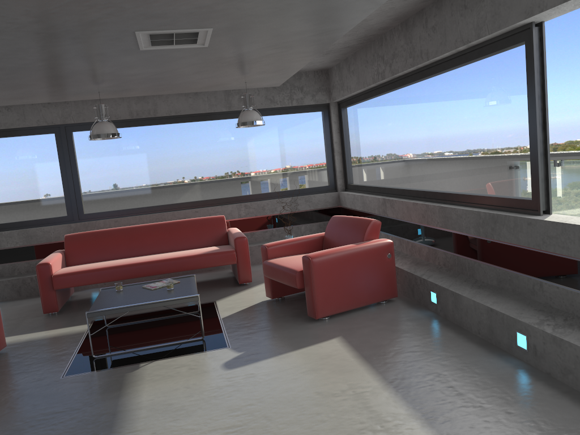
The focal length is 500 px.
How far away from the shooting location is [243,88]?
22.8 ft

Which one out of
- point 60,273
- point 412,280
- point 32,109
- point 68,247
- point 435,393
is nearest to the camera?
point 435,393

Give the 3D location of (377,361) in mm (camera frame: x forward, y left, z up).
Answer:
(3890, -678, -1112)

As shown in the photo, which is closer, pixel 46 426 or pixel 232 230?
pixel 46 426

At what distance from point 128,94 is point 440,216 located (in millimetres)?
4170

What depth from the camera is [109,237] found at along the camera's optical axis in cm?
699

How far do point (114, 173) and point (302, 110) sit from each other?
318 centimetres

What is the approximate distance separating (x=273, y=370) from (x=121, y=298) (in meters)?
1.87

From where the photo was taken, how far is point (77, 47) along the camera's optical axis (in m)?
3.93

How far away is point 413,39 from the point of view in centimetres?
539

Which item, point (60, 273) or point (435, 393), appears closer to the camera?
point (435, 393)

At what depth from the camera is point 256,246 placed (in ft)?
26.1

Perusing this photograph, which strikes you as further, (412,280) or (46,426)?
(412,280)

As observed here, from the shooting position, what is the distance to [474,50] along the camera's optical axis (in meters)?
4.60

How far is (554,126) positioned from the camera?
1767cm

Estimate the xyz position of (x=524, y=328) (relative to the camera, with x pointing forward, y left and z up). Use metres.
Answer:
(3.58, -1.67, -0.79)

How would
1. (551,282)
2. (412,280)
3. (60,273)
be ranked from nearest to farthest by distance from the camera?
(551,282)
(412,280)
(60,273)

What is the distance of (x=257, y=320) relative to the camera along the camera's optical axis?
516cm

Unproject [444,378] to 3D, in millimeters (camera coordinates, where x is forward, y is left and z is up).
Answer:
(3487, -1072, -1119)

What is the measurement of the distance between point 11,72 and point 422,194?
14.5 feet

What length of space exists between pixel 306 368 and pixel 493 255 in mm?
1971

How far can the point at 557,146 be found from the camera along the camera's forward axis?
17.7 metres

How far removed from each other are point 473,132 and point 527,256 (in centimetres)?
141
